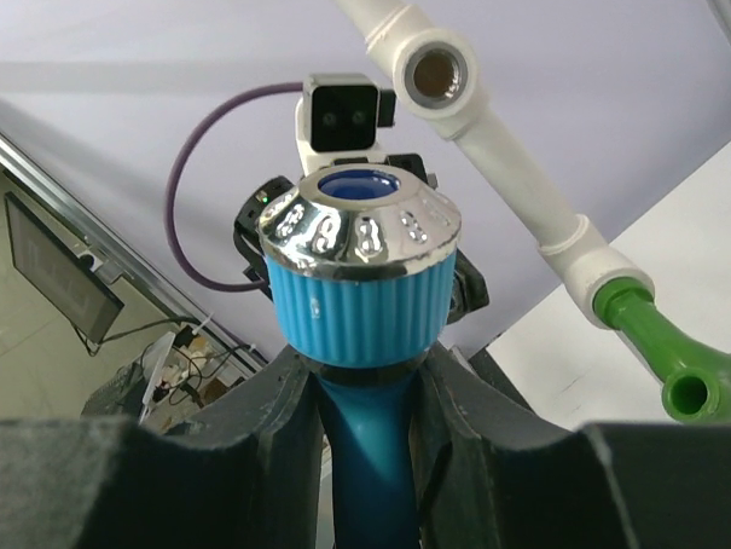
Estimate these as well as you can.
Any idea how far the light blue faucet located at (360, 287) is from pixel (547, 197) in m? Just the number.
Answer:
0.206
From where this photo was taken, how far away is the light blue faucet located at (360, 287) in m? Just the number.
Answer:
0.085
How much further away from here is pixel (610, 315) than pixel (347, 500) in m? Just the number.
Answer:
0.126
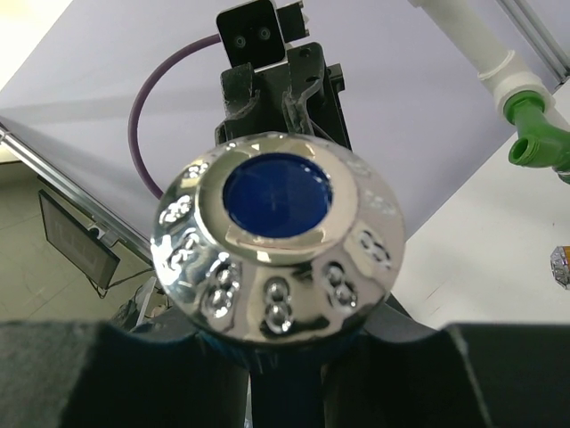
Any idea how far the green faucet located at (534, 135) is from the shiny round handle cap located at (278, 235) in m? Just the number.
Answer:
0.227
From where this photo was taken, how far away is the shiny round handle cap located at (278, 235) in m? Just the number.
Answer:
0.072
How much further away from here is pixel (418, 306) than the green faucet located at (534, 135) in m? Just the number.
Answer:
0.439
